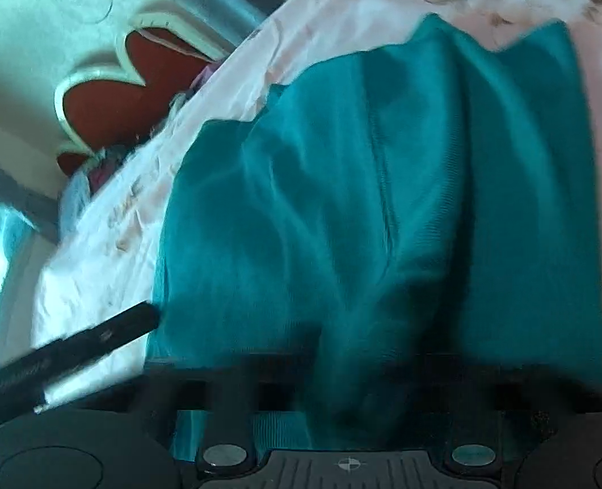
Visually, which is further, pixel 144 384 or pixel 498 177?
pixel 498 177

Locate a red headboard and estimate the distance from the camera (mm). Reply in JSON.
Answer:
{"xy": [122, 88], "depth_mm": 1825}

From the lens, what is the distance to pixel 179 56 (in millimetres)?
1678

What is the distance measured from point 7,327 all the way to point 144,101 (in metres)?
1.535

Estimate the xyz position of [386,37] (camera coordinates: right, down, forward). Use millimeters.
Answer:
(62, -159, 291)

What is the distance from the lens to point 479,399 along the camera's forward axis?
71 millimetres

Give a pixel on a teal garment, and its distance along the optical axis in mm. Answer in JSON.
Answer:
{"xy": [378, 202], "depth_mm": 156}

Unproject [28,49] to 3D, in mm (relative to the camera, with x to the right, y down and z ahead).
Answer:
(-1453, -974, 1684)

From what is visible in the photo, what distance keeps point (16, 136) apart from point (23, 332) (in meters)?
1.209

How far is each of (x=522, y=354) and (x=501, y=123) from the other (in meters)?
0.096

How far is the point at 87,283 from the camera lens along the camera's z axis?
2.166 ft

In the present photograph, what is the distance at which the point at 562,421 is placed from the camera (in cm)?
5.8

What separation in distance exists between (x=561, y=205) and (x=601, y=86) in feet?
0.221

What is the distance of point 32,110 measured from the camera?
203.6 centimetres

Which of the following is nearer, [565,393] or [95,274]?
[565,393]

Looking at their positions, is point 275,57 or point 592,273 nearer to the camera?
point 592,273

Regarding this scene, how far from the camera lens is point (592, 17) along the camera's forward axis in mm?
153

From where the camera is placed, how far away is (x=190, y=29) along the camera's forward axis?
5.172 feet

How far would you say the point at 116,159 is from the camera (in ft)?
6.492
